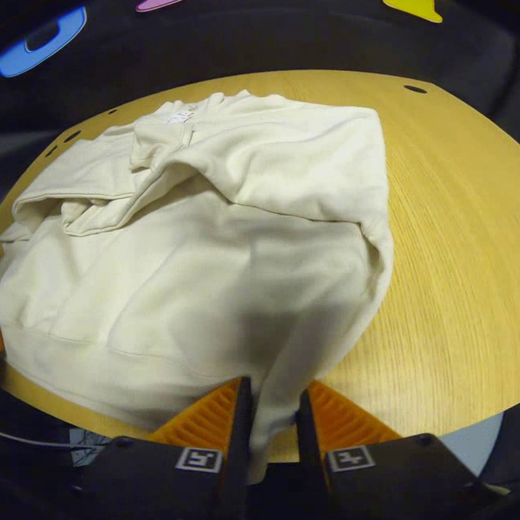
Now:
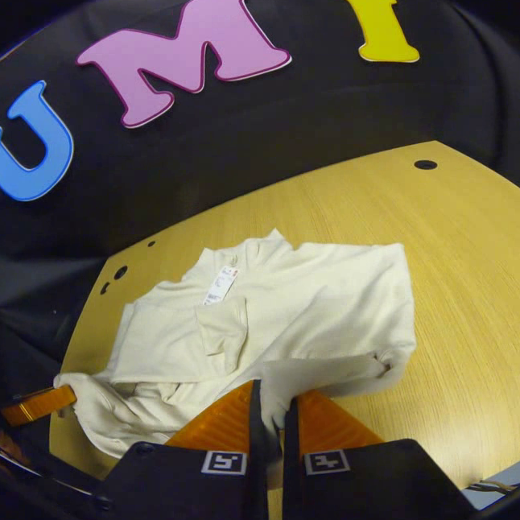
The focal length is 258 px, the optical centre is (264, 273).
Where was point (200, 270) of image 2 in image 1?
[154, 115]
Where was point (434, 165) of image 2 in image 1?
[425, 91]
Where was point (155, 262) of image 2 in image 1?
[110, 122]
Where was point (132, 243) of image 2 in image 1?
[94, 114]
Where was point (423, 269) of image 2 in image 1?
[395, 135]
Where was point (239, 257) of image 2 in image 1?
[200, 106]
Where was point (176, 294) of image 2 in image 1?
[121, 138]
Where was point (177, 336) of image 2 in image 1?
[105, 160]
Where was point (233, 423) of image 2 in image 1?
on the gripper
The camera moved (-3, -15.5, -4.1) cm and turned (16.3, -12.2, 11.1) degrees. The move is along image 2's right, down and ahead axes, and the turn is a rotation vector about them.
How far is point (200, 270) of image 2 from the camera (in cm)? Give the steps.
Same point in image 1: (154, 115)
Lens distortion: too large to triangulate
Depth by eye ≈ 49.5 cm
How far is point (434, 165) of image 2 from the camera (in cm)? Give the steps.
Same point in image 1: (425, 91)
Lens distortion: too large to triangulate
Depth by eye ≈ 46.4 cm
